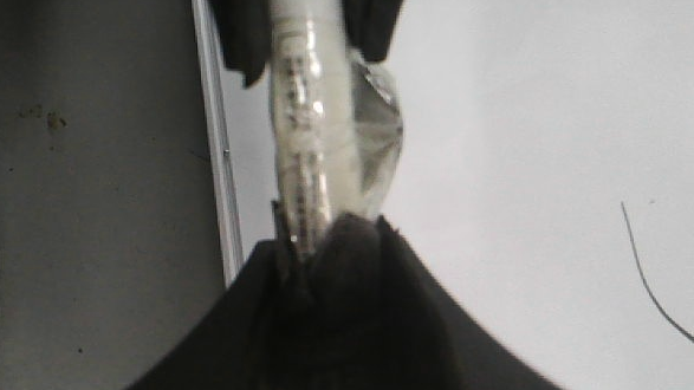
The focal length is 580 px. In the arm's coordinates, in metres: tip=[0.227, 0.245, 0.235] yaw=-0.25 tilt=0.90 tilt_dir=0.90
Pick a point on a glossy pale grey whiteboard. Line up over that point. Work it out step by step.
Glossy pale grey whiteboard: pixel (547, 54)
Going straight down, the gripper lands at: (53, 388)
Offset right in the picture ≈ 0.168 m
Offset up in the picture ≈ 0.140 m
Picture right, in the arm's axes = (cos(yaw), sin(yaw)) = (cos(-0.25), sin(-0.25)) = (0.969, -0.247)
Picture up, in the arm's axes = (-sin(yaw), cos(yaw)) = (0.247, 0.969)
Move = offset right * picture right + offset up * picture up = 0.168 * (0.969, -0.247) + 0.140 * (0.247, 0.969) = (0.197, 0.094) m
Target = tip + move = (0.227, 0.245) + (0.197, 0.094) = (0.424, 0.339) m
Length of the move = sqrt(0.197^2 + 0.094^2) = 0.218 m
Lined up before moving (within 0.02 m)? 0.218 >= 0.02, so no
